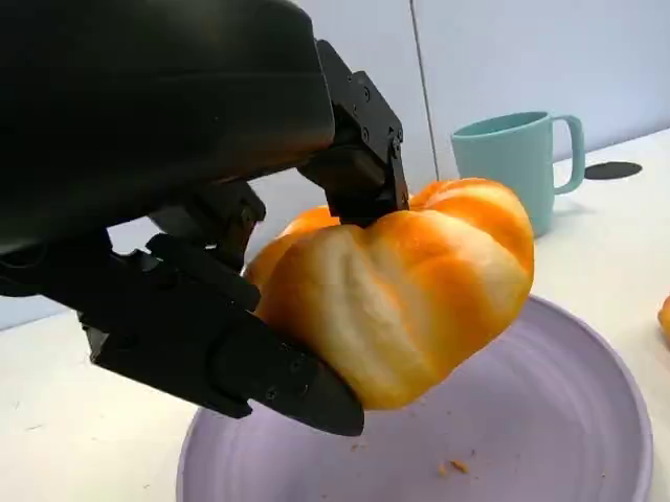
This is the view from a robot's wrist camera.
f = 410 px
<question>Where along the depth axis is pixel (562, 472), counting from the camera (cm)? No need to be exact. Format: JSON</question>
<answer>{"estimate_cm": 16}</answer>
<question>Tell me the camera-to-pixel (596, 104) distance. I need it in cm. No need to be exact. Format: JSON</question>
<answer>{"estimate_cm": 49}</answer>
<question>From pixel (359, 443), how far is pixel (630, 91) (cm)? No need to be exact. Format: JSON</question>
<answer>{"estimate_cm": 53}</answer>
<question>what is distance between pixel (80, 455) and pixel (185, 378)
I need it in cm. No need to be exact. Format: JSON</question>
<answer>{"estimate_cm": 22}</answer>
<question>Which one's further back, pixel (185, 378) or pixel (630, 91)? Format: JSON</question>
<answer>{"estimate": "pixel (630, 91)"}</answer>
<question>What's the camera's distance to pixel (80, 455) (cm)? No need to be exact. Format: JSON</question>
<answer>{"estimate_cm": 24}</answer>
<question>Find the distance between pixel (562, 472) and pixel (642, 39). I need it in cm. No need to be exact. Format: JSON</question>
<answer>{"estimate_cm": 51}</answer>
